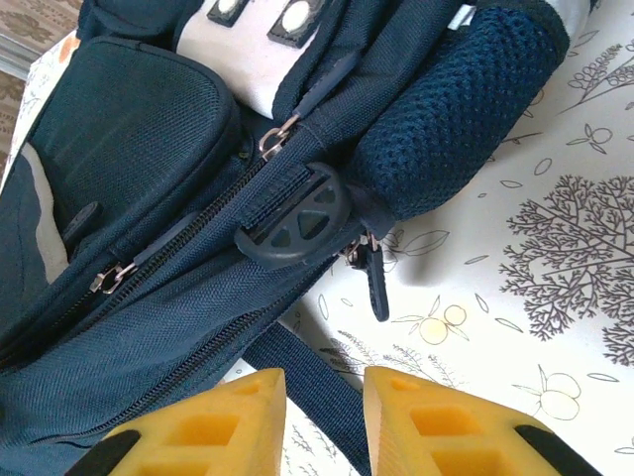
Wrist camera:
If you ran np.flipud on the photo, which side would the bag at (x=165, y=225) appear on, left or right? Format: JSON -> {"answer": "left"}
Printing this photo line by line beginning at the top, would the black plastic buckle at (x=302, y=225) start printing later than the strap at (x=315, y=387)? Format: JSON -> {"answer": "no"}
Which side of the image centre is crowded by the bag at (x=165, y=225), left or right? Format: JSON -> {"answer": "left"}
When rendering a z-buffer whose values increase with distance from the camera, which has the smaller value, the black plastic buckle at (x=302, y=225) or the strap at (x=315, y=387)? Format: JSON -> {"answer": "the black plastic buckle"}
